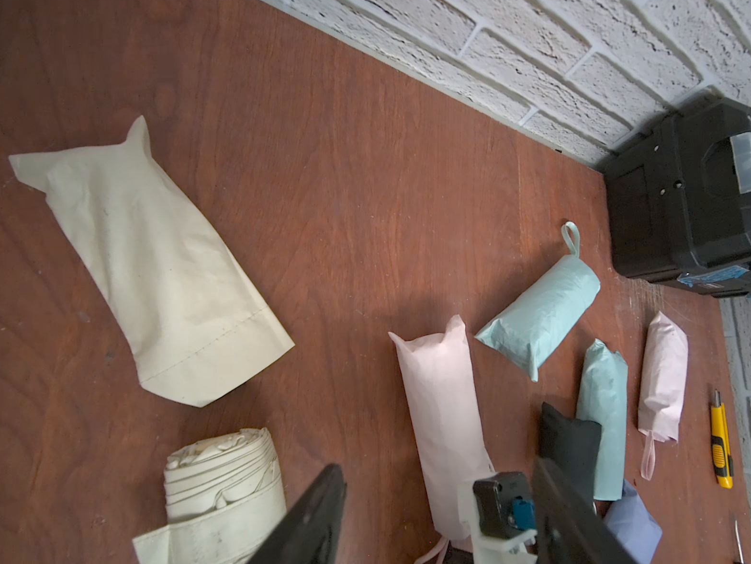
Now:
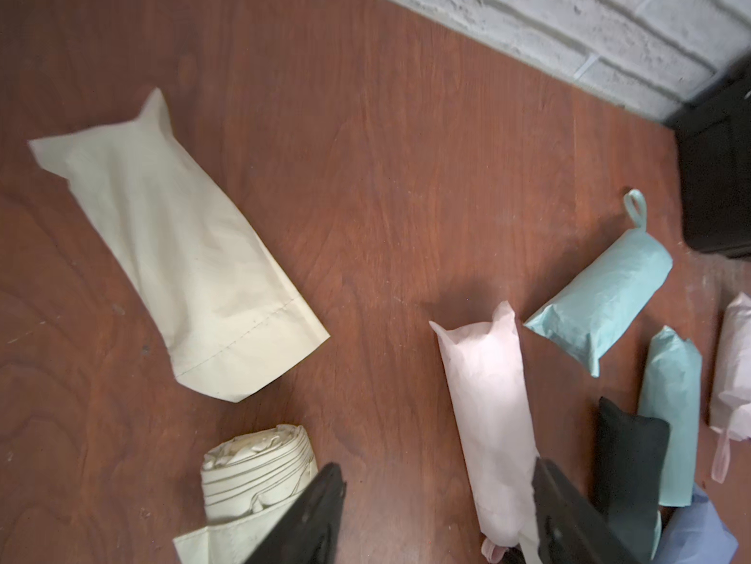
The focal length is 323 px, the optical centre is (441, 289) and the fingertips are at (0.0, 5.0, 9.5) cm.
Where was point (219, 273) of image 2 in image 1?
[191, 283]
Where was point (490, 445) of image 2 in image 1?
[444, 445]
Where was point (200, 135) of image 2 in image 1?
[176, 157]
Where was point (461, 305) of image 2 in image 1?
[418, 318]
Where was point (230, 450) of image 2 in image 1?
[195, 450]
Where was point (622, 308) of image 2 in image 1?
[558, 322]
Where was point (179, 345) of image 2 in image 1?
[146, 351]
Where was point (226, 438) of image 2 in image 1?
[188, 443]
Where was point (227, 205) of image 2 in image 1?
[201, 222]
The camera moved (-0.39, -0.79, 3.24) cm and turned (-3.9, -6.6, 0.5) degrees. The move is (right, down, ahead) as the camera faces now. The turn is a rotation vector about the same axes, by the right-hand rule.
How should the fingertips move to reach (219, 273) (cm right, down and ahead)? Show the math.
Match in image 1: (191, 283)
Lens distortion: small
With the camera's turn undone = (191, 283) rotated by (3.9, 6.6, -0.5) degrees = (245, 264)
Disparity in x = 245 - 219 = 26 px
Pixels from centre = 245 - 441 = -196 px
Depth = (focal length * move right - pixels from centre * move ahead) / disparity = (323 * (-0.39) - (-196) * 3.24) / 26 = (-125.97 - (-635.04)) / 26 = 509.07 / 26 = 19.6 cm
Right of the camera = (x - centre x) * depth / focal length = (219 - 441) * 19.6 / 323 = -13.5 cm
Down from the camera = (y - centre y) * depth / focal length = (273 - 289) * 19.6 / 323 = -1.0 cm
Offset = (right, down, depth) - fingertips = (-13.5, -1.0, 19.6) - (0.0, 5.0, 9.5) = (-13.5, -6.0, 10.1) cm
Would closing now pinch that exact spot? no
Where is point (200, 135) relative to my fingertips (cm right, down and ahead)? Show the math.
Match in image 1: (176, 157)
Lens distortion: small
With the camera's turn undone = (176, 157) rotated by (3.9, 6.6, -0.5) degrees = (226, 145)
Disparity in x = 226 - 200 = 26 px
Pixels from centre = 226 - 441 = -215 px
Depth = (focal length * move right - pixels from centre * move ahead) / disparity = (323 * (-0.39) - (-215) * 3.24) / 26 = (-125.97 - (-696.6)) / 26 = 570.63 / 26 = 21.9 cm
Right of the camera ~ -16.4 cm
Down from the camera ~ -9.9 cm
Offset = (right, down, depth) - fingertips = (-16.4, -9.9, 21.9) - (0.0, 5.0, 9.5) = (-16.4, -14.9, 12.4) cm
Would closing now pinch that exact spot? no
